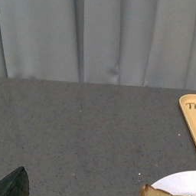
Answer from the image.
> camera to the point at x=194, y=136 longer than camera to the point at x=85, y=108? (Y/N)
N.
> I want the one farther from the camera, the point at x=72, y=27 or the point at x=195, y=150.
The point at x=72, y=27.
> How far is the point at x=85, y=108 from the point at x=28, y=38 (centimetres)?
21.0 cm.
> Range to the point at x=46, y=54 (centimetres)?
72.4 cm.
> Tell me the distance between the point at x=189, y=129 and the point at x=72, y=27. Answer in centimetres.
33.0 cm.
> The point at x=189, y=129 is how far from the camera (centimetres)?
58.2 cm.
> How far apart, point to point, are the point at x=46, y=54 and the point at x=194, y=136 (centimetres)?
38.2 cm.
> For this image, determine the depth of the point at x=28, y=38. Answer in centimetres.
71.1 cm.
